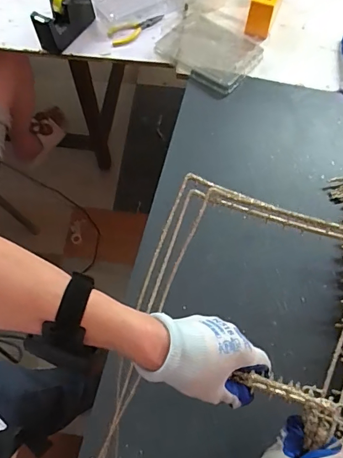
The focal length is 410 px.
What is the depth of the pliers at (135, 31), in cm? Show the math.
Edges: (108, 36), (162, 19)
Physical span across the line of sight ≈ 12.2 cm
Span in pixels = √((162 − 108)² + (36 − 19)²) = 57 px
Distance from the camera = focal length × physical span ÷ span in pixels = 410 × 12.2 ÷ 57 = 87.8 cm
